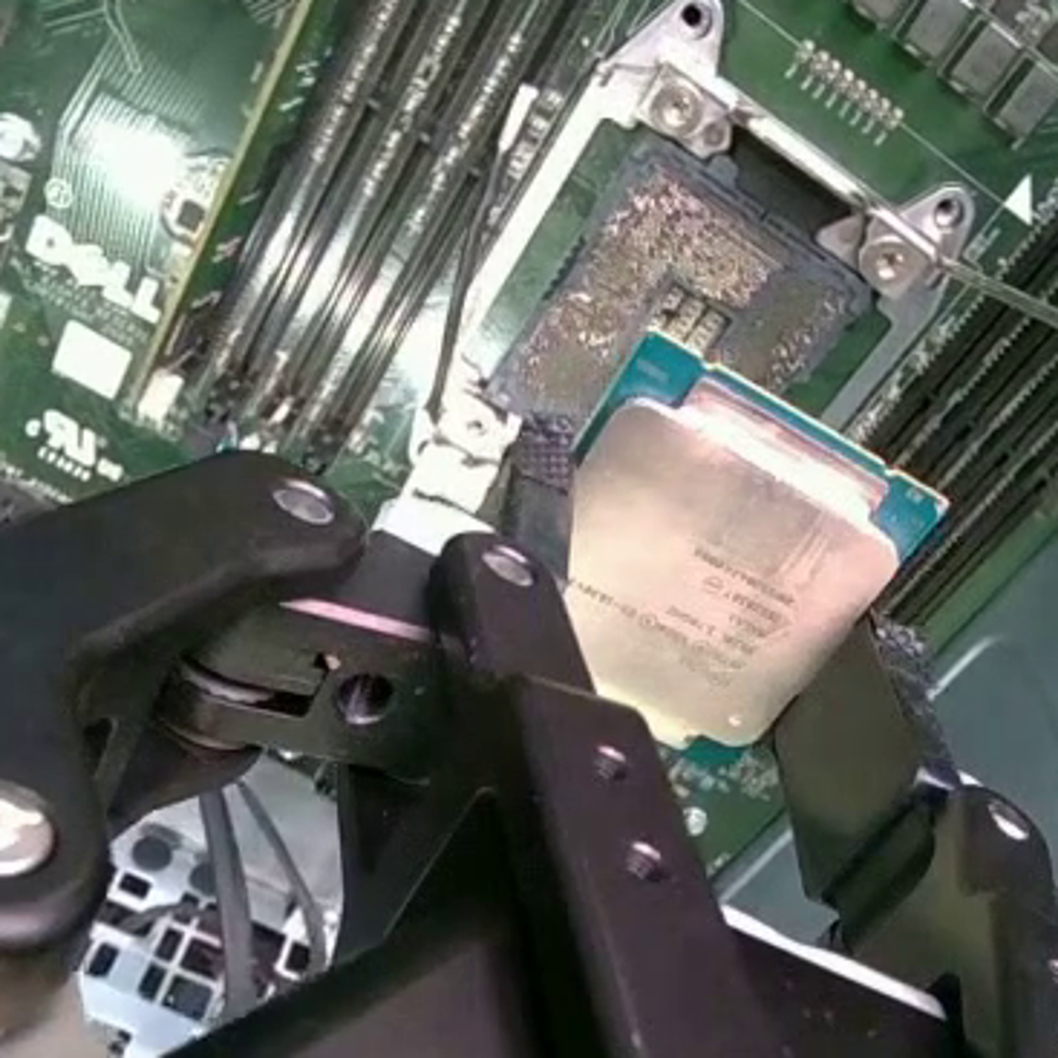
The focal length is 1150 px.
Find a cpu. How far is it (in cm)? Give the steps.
Pixel: (730, 572)
Endpoints: (573, 479), (840, 640)
Span in pixels = √((840 - 573)² + (640 - 479)²) = 312 px
Physical span ≈ 4.1 cm
Distance from the camera = focal length · physical span / span in pixels = 1150 · 4.1 / 312 = 15.1 cm
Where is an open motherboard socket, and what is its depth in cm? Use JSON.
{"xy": [687, 269], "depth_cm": 21.0}
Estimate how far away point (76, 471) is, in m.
0.24
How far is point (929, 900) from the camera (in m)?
0.11
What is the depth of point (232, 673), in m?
0.10
